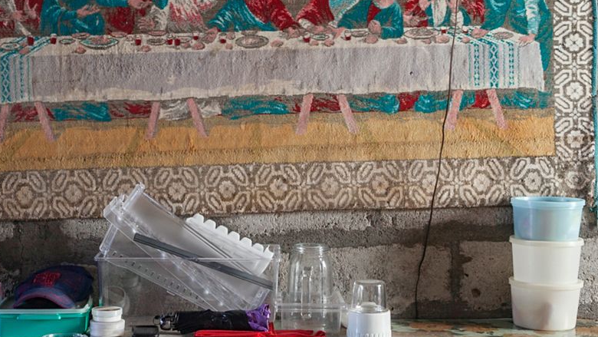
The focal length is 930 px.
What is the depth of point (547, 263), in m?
2.439
